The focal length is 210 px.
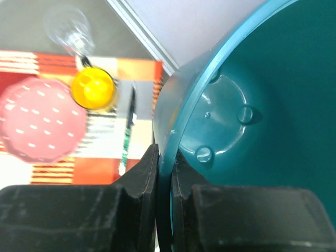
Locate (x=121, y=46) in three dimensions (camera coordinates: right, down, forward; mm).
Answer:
(-121, -203, 525)

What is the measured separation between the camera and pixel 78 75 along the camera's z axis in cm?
41.9

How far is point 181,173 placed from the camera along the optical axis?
9.3cm

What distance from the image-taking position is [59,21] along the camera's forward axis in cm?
45.1

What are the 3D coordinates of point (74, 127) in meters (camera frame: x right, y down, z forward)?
(-0.222, 0.004, 0.481)

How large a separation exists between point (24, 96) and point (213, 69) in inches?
20.51

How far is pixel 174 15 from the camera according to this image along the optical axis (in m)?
0.389

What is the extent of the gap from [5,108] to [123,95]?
0.264m

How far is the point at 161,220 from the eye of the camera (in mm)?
98

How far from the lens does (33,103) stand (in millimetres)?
472

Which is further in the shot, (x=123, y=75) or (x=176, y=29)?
(x=123, y=75)

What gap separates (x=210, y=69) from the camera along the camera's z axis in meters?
0.088

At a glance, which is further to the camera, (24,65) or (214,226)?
(24,65)

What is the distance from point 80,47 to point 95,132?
197 millimetres

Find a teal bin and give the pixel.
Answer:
(236, 105)

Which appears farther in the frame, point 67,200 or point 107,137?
point 107,137

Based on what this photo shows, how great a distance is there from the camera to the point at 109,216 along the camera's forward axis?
0.038 m

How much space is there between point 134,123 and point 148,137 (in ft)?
0.150
